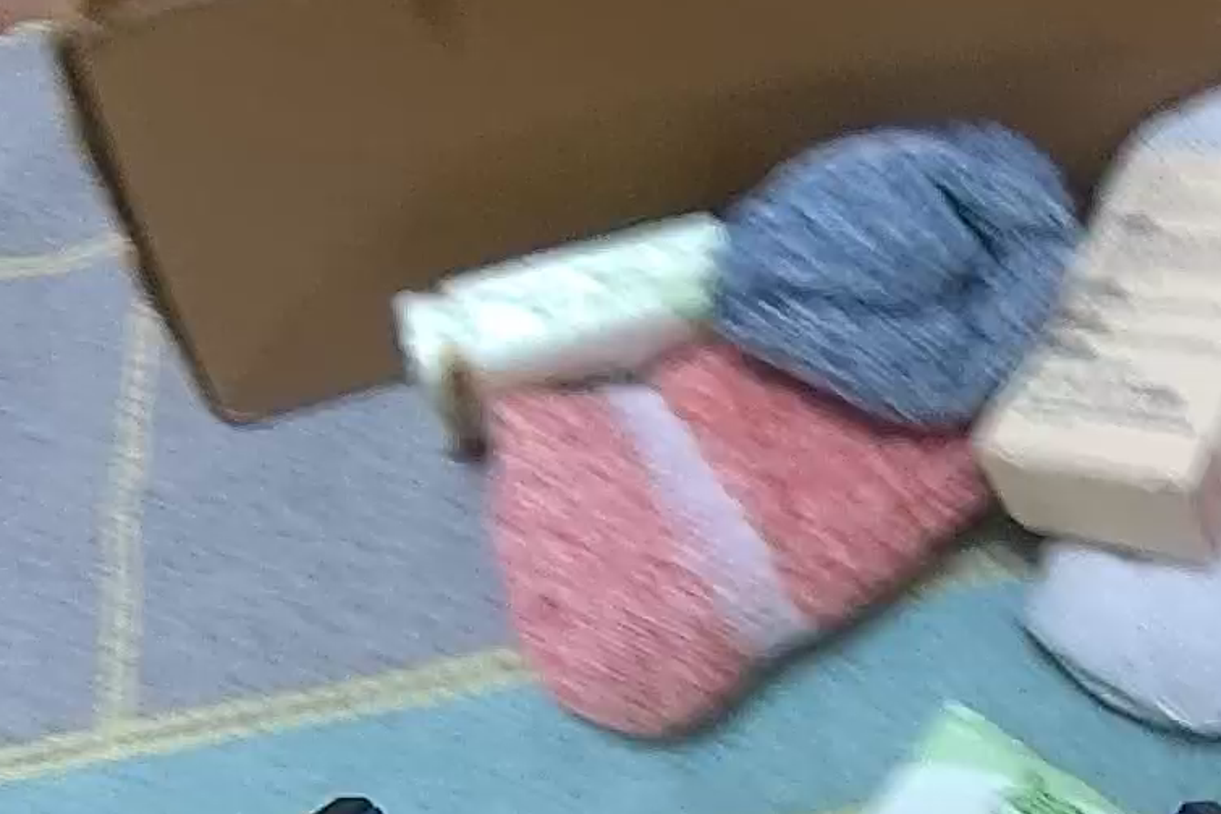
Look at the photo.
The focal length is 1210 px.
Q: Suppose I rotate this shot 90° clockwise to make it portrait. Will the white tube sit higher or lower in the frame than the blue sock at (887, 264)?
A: higher
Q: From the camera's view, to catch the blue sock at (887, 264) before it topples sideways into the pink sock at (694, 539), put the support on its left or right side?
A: left
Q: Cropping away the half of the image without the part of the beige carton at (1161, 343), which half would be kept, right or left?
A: right
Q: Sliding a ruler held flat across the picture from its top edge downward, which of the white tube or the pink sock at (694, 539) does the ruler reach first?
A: the white tube
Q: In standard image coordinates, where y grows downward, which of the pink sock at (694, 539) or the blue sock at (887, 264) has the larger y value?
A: the pink sock
